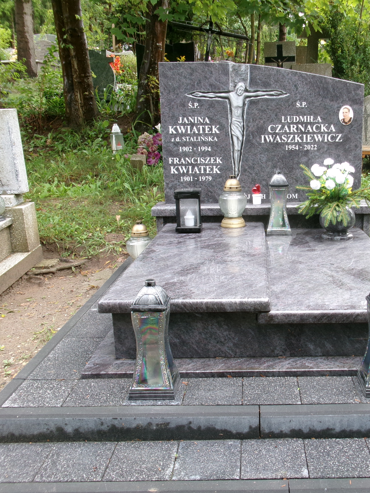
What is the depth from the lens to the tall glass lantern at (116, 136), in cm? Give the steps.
Opposite edges: (114, 123), (118, 150)
Real size across the line of sight ≈ 26.3 cm
Apparent size = √((118 − 114)² + (150 − 123)²) = 27 px
Focal length ≈ 530 px
Distance = focal length × real size ÷ apparent size = 530 × 26.3 ÷ 27 = 516.3 cm
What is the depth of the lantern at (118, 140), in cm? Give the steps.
Opposite edges: (114, 123), (118, 150)
Real size across the line of sight ≈ 26.2 cm
Apparent size = √((118 − 114)² + (150 − 123)²) = 27 px
Distance = focal length × real size ÷ apparent size = 530 × 26.2 ÷ 27 = 514.3 cm
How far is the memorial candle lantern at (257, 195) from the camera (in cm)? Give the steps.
Opposite edges: (256, 184), (257, 204)
Real size across the line of sight ≈ 13.8 cm
Apparent size = √((257 − 256)² + (204 − 184)²) = 20 px
Distance = focal length × real size ÷ apparent size = 530 × 13.8 ÷ 20 = 365.7 cm
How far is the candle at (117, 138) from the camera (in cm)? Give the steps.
Opposite edges: (114, 123), (118, 150)
Real size across the line of sight ≈ 26.2 cm
Apparent size = √((118 − 114)² + (150 − 123)²) = 27 px
Distance = focal length × real size ÷ apparent size = 530 × 26.2 ÷ 27 = 514.3 cm
